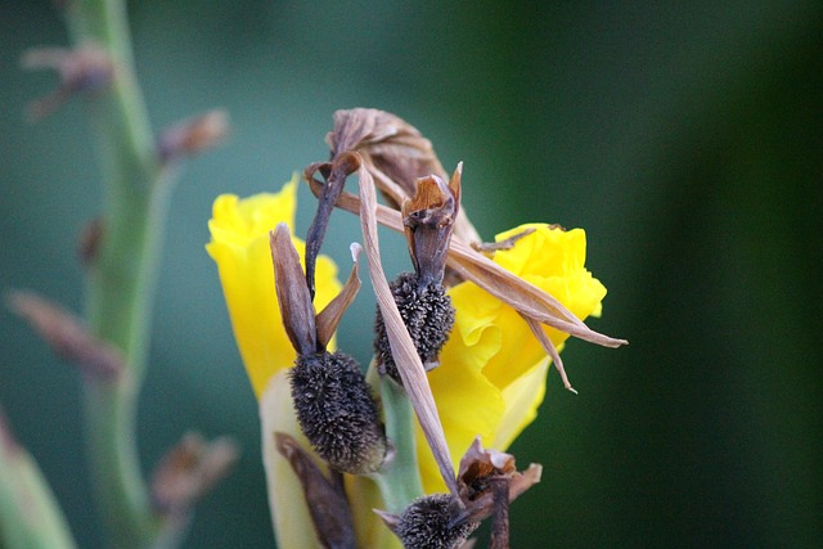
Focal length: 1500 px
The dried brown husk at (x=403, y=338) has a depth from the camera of 24.7 cm.
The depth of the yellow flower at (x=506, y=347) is 27.2 cm.
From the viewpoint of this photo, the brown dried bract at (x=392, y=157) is 28.0 cm away.
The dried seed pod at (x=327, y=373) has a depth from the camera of 25.5 cm.
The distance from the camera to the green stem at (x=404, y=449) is 26.5 cm.
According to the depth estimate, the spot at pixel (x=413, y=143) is 28.2 cm from the camera.
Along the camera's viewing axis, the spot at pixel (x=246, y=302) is 28.6 cm out.
